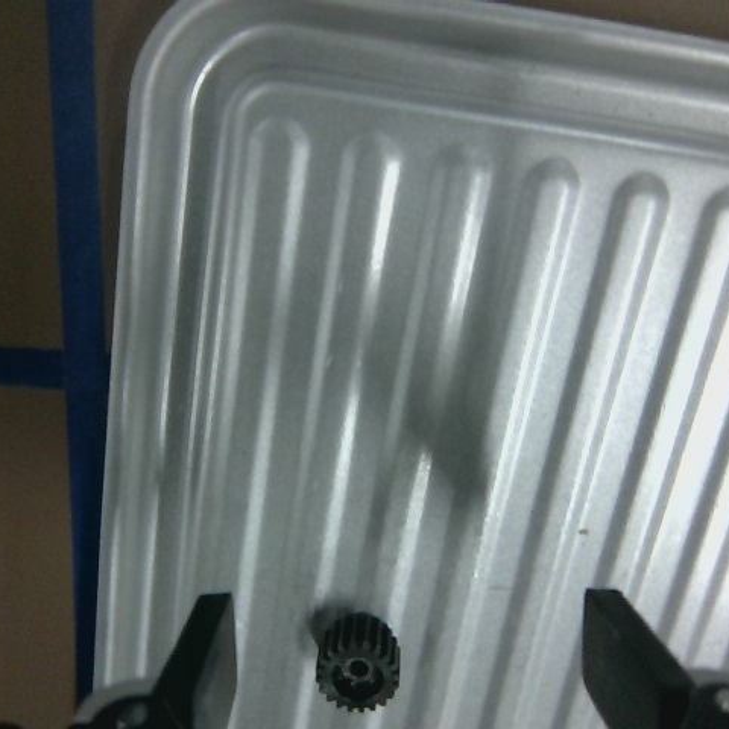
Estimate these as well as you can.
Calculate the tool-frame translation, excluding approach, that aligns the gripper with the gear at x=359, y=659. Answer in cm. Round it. To line the gripper up with the gear at x=359, y=659 in its own frame, it should move 1cm to the left and 2cm down.
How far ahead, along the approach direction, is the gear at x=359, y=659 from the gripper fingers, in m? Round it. 0.02m ahead.
